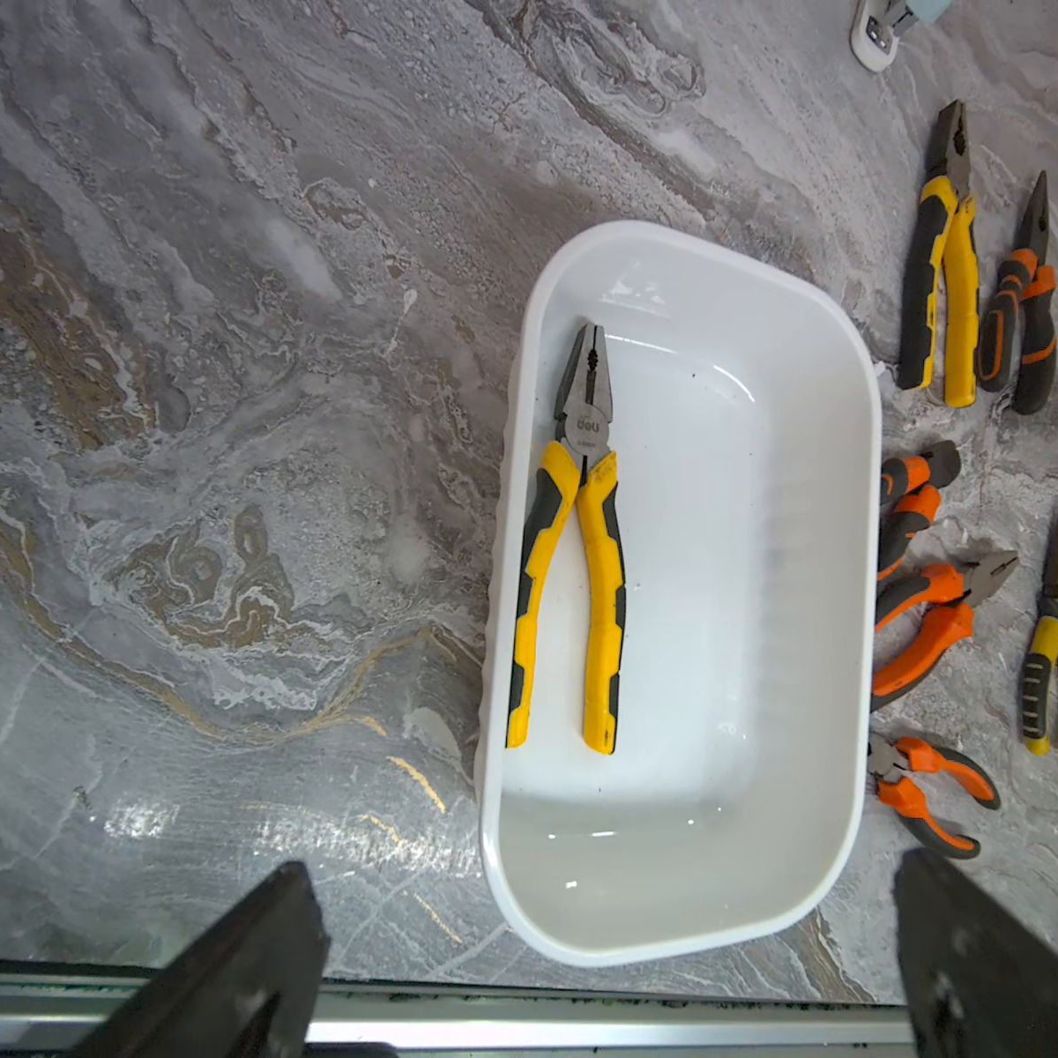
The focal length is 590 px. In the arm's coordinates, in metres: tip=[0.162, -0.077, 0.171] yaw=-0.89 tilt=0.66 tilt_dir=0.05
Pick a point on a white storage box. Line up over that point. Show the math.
White storage box: at (672, 846)
Where the gripper would land: (442, 694)
Offset right in the picture ≈ 0.098 m
Offset up in the picture ≈ -0.068 m
Picture right, in the arm's axes = (cos(yaw), sin(yaw)) = (cos(-0.89), sin(-0.89)) = (0.629, -0.777)
Picture up, in the arm's axes = (-sin(yaw), cos(yaw)) = (0.777, 0.629)
Move = offset right × picture right + offset up × picture up = 0.098 × (0.629, -0.777) + (-0.068) × (0.777, 0.629) = (0.009, -0.119) m
New position = tip + move = (0.162, -0.077) + (0.009, -0.119) = (0.171, -0.196) m
Length of the move = √(0.009² + (-0.119)²) = 0.119 m
Already lined up (within 0.02 m)? 0.119 ≥ 0.02, so no
